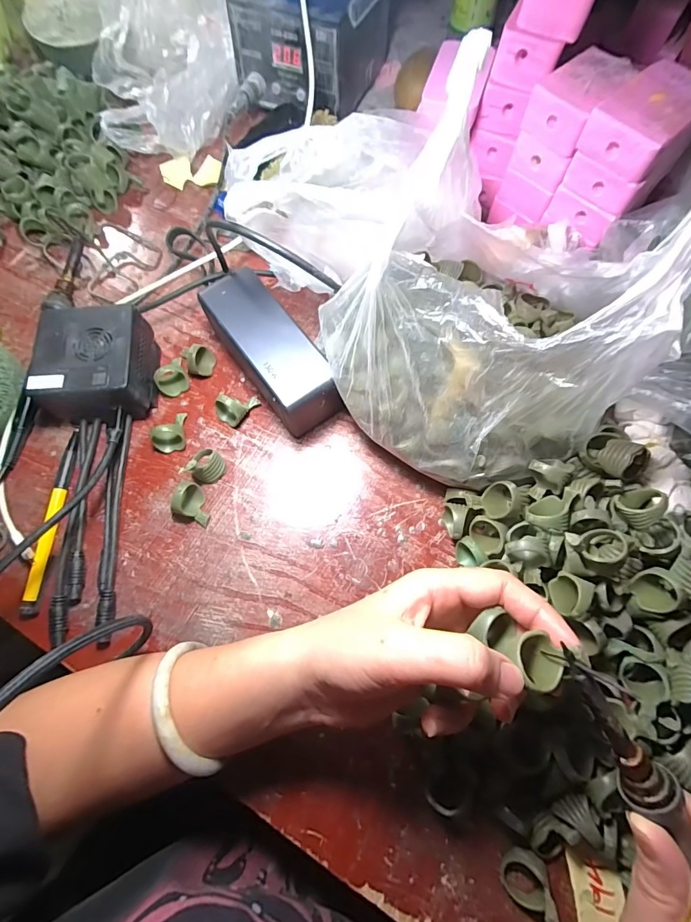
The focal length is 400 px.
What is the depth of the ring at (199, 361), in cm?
34.3
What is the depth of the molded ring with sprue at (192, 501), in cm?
30.4
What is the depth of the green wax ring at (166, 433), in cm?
32.6
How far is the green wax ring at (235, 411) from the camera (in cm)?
33.0
